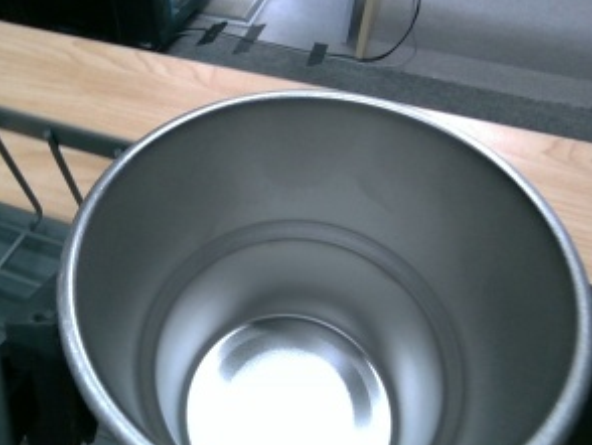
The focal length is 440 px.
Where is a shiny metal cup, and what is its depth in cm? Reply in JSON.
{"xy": [327, 323], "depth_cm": 11.2}
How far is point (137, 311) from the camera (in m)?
0.08
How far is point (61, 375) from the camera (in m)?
0.07
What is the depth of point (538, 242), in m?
0.06
